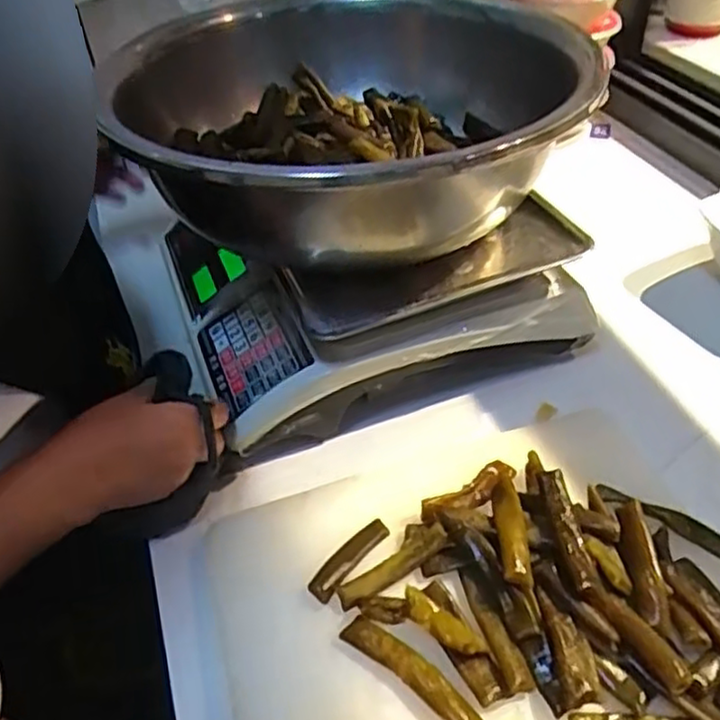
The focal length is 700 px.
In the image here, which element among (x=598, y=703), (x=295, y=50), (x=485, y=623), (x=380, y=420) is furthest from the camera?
(x=295, y=50)

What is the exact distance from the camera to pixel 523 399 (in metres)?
0.598

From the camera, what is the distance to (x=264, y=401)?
0.529 m

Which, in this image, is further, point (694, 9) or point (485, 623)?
point (694, 9)

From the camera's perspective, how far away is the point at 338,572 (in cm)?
45.8

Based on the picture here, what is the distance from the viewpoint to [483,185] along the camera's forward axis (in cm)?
50.6

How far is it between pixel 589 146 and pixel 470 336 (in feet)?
1.725

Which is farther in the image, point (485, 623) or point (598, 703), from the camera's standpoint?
point (485, 623)

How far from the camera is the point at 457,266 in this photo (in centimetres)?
55.9

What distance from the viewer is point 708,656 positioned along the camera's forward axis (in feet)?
1.322

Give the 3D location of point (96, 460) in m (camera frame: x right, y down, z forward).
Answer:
(-0.171, 0.065, 0.452)

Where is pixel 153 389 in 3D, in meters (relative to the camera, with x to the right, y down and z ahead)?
(-0.151, 0.022, 0.510)

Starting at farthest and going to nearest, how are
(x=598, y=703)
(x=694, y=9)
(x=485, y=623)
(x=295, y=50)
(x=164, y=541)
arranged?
(x=694, y=9), (x=295, y=50), (x=164, y=541), (x=485, y=623), (x=598, y=703)

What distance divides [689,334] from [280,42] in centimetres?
50.0

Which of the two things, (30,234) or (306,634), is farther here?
(30,234)

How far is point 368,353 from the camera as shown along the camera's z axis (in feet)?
1.768

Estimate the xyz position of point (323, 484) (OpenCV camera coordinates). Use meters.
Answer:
(-0.028, 0.095, 0.530)

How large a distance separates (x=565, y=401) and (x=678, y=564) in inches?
6.93

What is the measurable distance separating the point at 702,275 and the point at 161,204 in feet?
1.893

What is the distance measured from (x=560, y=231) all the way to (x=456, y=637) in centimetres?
33.1

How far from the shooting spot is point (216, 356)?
592 millimetres

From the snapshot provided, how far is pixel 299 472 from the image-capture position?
21.91 inches

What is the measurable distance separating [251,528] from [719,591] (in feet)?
0.997
